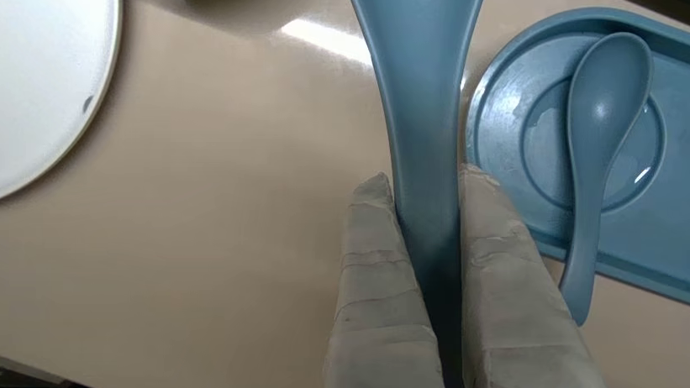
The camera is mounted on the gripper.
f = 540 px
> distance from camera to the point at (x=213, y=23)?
31.1 cm
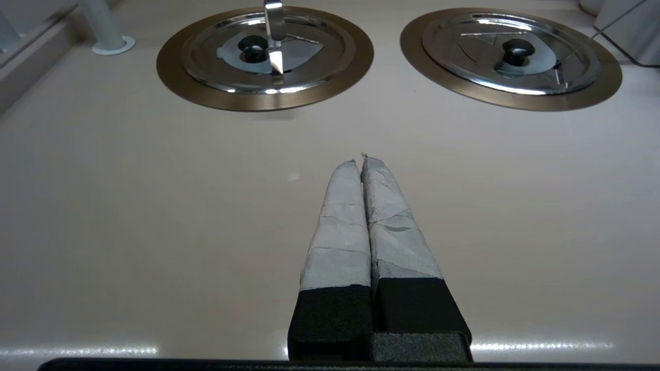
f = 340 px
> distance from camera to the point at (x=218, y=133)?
36.7 cm
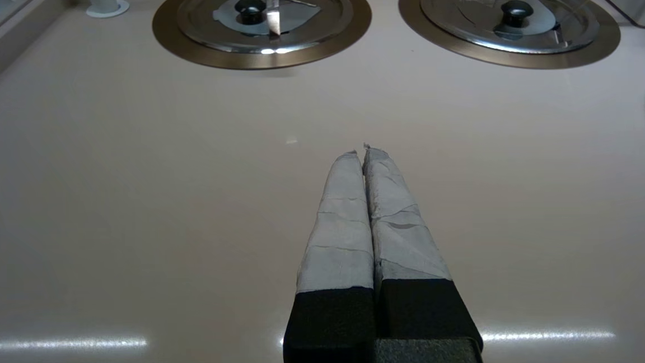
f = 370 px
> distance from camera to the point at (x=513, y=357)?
22.4 cm
